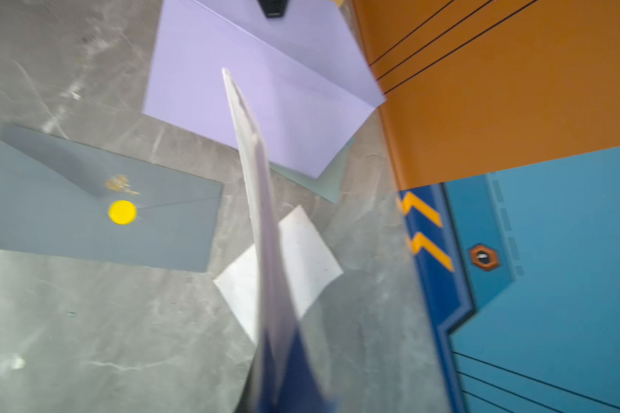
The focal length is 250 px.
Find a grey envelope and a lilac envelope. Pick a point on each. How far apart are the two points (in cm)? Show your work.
Grey envelope: at (46, 199), depth ~ 24.9 cm
Lilac envelope: at (293, 58), depth ~ 19.3 cm
Offset across the image ~ 26.8 cm
Depth offset = 24.9 - 19.3 = 5.6 cm
Straight-line distance = sqrt(offset across the image**2 + depth offset**2) = sqrt(26.8**2 + 5.6**2) = 27.4 cm
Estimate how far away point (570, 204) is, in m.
0.335
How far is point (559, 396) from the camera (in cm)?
37.6
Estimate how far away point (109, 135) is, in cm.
28.4
